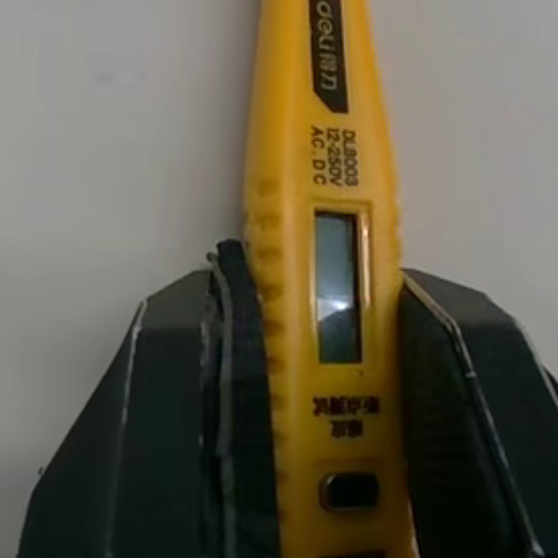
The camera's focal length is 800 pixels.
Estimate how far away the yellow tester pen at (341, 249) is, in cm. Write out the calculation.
Real size ≈ 1.8 cm
Edges: (248, 255), (399, 246)
Apparent size = √((399 - 248)² + (255 - 246)²) = 151 px
Distance from the camera = focal length · real size / apparent size = 800 · 1.8 / 151 = 9.5 cm
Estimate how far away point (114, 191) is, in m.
0.113
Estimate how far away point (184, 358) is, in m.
0.072
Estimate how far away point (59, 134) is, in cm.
11.5
